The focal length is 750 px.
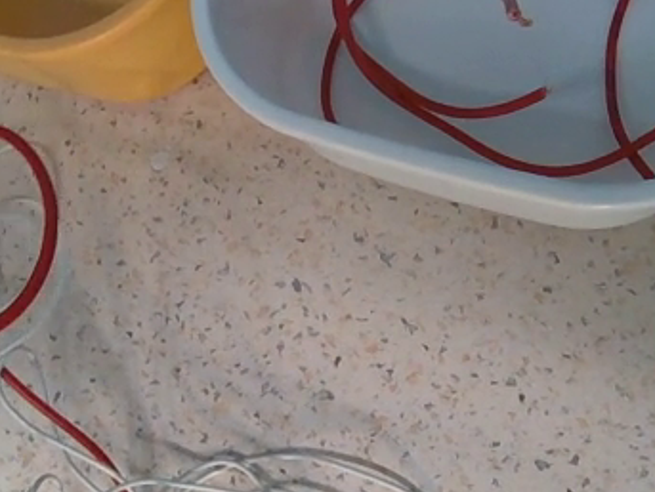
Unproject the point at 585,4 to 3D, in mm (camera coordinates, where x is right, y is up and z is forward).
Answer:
(84, 79, 253)

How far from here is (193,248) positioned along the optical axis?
0.267 meters

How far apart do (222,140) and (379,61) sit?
0.062 m

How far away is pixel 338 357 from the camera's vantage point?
0.809 feet

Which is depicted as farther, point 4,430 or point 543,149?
point 4,430

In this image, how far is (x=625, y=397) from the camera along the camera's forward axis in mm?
226

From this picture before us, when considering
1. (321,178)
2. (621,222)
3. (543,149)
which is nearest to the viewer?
(621,222)

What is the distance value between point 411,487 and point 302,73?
0.472 ft

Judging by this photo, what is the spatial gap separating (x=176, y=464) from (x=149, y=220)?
3.48 inches

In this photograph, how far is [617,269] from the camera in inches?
9.28

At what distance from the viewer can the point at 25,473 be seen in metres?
0.259

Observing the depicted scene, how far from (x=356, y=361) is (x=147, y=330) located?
2.98 inches

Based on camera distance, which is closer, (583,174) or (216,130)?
(583,174)

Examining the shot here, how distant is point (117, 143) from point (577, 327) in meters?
0.177

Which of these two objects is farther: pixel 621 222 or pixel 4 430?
pixel 4 430

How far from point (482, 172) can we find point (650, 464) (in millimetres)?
108

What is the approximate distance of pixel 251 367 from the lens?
25.2cm

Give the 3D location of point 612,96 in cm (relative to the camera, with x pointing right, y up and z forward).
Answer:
(8.8, 4.6, 23.9)

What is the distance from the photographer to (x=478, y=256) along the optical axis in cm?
24.6

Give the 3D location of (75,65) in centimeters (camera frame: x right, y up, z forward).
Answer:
(-7.8, 5.6, 23.3)

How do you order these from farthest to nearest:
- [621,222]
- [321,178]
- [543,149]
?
[321,178]
[543,149]
[621,222]

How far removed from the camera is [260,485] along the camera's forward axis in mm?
240

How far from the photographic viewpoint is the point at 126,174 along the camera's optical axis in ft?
0.918
